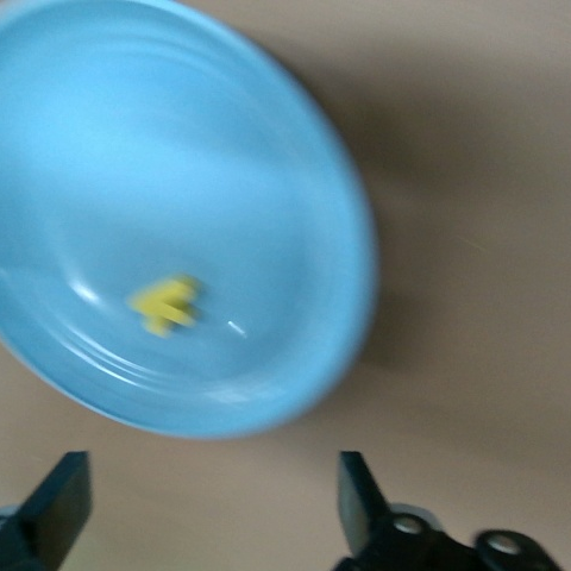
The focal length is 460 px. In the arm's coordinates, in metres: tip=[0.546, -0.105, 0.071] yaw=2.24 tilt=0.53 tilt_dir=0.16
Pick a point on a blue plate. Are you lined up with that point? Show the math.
Blue plate: pixel (117, 148)
Going straight down, the gripper lands at: (258, 353)
Error right in the image: about -0.062 m
Error up in the image: about 0.091 m
Image right, in the arm's axes = (cos(yaw), sin(yaw)) = (cos(2.24), sin(2.24)) = (-0.620, 0.784)
Image up, in the arm's axes = (-sin(yaw), cos(yaw)) = (-0.784, -0.620)
Move = error right * image right + error up * image up = -0.062 * (-0.620, 0.784) + 0.091 * (-0.784, -0.620) = (-0.033, -0.105) m
New position = tip + move = (0.546, -0.105) + (-0.033, -0.105) = (0.513, -0.210) m
Length of the move = sqrt((-0.033)^2 + (-0.105)^2) = 0.110 m
Lined up (within 0.02 m)? 0.110 >= 0.02, so no
